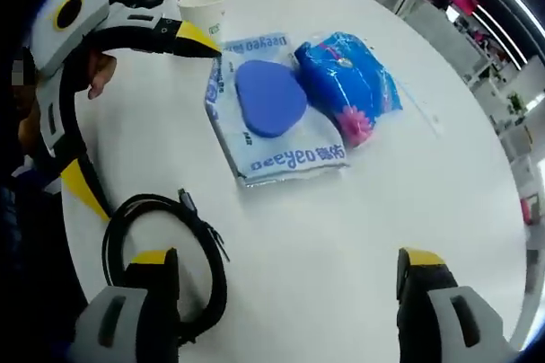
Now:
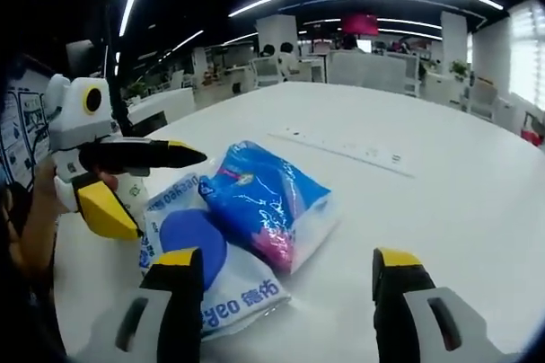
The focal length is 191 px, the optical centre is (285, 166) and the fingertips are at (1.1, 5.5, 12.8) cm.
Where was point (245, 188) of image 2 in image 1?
[343, 69]
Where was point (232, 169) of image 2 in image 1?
[335, 50]
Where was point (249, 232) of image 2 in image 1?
[341, 103]
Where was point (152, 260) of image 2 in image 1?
[220, 95]
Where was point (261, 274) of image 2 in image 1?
[333, 139]
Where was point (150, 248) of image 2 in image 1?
[221, 84]
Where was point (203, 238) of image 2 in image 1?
[286, 91]
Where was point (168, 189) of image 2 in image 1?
[253, 38]
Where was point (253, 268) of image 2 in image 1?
[328, 131]
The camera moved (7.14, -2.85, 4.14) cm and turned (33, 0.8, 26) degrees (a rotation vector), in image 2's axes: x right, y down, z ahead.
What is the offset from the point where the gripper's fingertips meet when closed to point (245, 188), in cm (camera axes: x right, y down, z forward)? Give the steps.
Match in image 1: (343, 69)
Lens distortion: noticeable, but triangulation still works here
Corrected for the turn = (343, 69) rotated by (-33, -0.8, -26) degrees = (314, 170)
Disparity in x = 314 − 245 = 69 px
Pixels from centre = 314 − 285 = 29 px
Depth = (focal length × move right − pixels from centre × move ahead) / disparity = (191 × 7.14 − 29 × 4.14) / 69 = (1363.74 − 120.06) / 69 = 1243.68 / 69 = 18.0 cm
Right of the camera = (x − centre x) × depth / focal length = (245 − 285) × 18.0 / 191 = -3.8 cm
Down from the camera = (y − centre y) × depth / focal length = (188 − 166) × 18.0 / 191 = 2.1 cm
Offset = (right, down, depth) − fingertips = (-3.8, 2.1, 18.0) − (1.1, 5.5, 12.8) = (-4.9, -3.4, 5.2) cm
Would closing now pinch that exact spot? no
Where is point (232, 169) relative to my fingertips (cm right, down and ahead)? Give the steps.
Match in image 1: (335, 50)
Lens distortion: noticeable, but triangulation still works here
Corrected for the turn = (335, 50) rotated by (-33, -0.8, -26) degrees = (300, 161)
Disparity in x = 300 − 232 = 68 px
Pixels from centre = 300 − 285 = 15 px
Depth = (focal length × move right − pixels from centre × move ahead) / disparity = (191 × 7.14 − 15 × 4.14) / 68 = (1363.74 − 62.1) / 68 = 1301.64 / 68 = 19.1 cm
Right of the camera = (x − centre x) × depth / focal length = (232 − 285) × 19.1 / 191 = -5.3 cm
Down from the camera = (y − centre y) × depth / focal length = (169 − 166) × 19.1 / 191 = 0.3 cm
Offset = (right, down, depth) − fingertips = (-5.3, 0.3, 19.1) − (1.1, 5.5, 12.8) = (-6.4, -5.2, 6.3) cm
Would closing now pinch that exact spot? no
